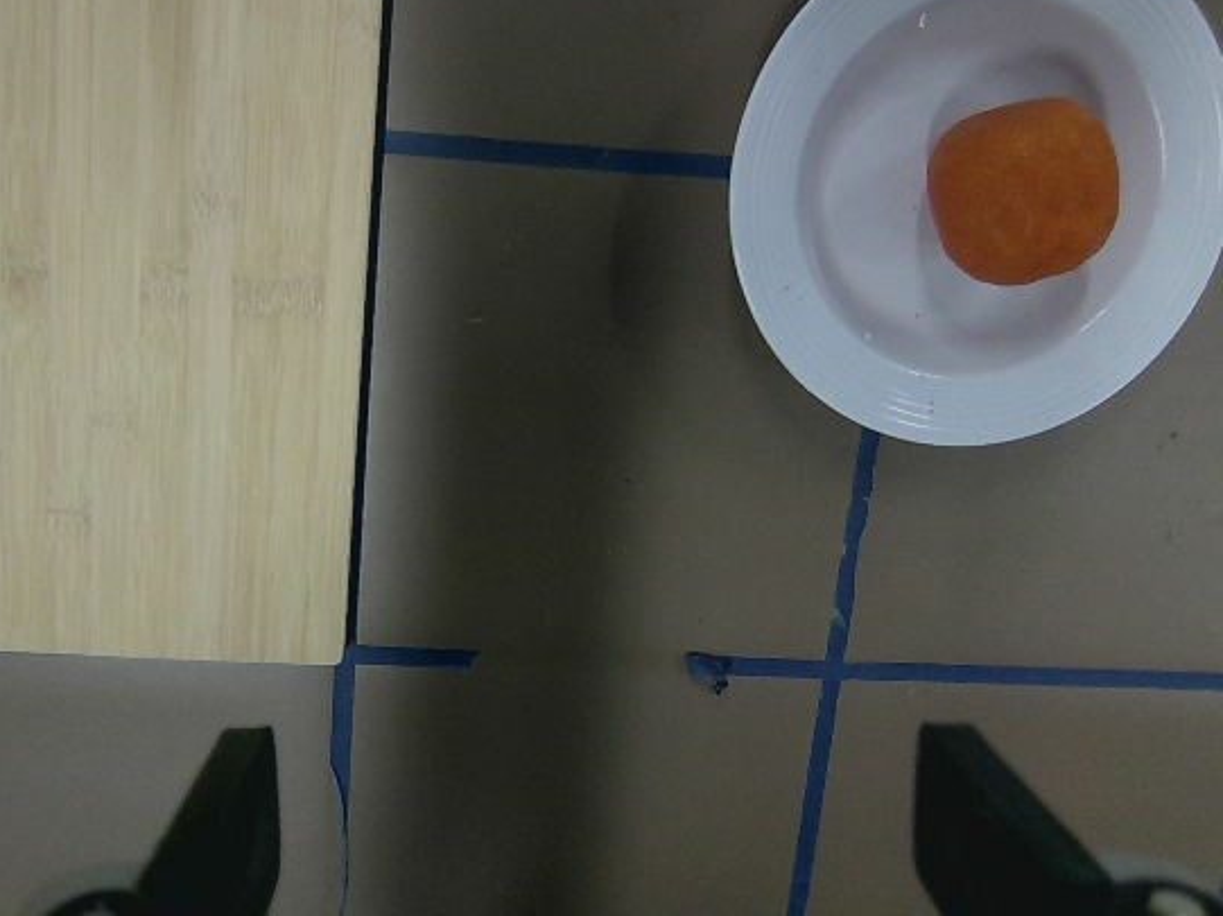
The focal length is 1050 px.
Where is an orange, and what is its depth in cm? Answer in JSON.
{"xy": [1025, 193], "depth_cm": 41.1}
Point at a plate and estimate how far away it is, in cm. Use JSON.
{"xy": [993, 5], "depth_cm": 43.6}
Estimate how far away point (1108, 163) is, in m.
0.411
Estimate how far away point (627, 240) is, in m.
0.468
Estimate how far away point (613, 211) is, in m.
0.464
